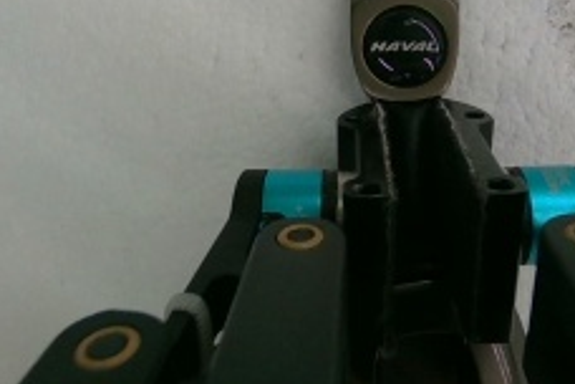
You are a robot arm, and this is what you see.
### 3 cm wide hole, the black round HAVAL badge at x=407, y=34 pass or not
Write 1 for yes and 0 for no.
1

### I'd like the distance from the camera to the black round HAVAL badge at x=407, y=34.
8.8 cm.

